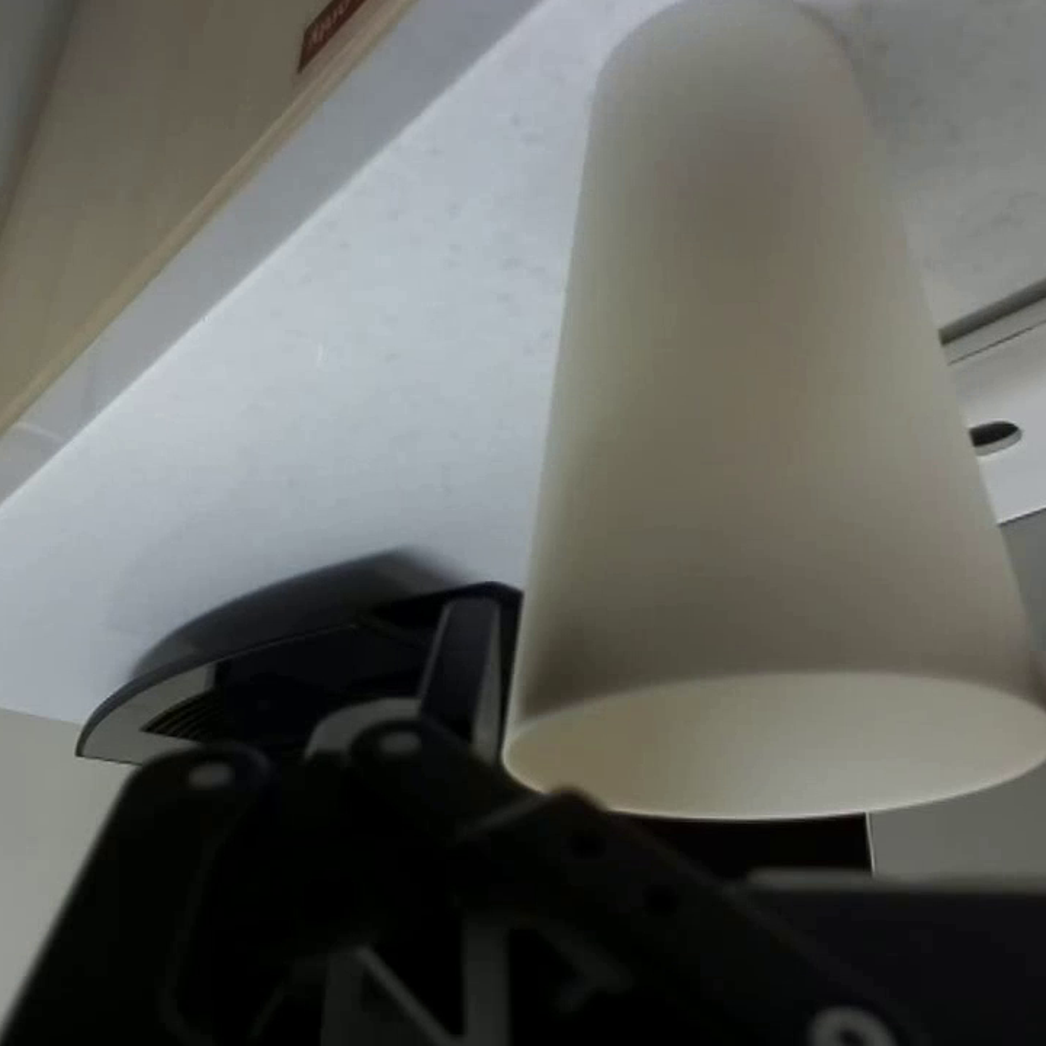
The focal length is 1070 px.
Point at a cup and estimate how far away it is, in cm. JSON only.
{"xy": [760, 407], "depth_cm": 15.6}
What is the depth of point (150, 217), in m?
0.45
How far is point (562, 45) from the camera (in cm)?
23.0
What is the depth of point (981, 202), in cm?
26.8
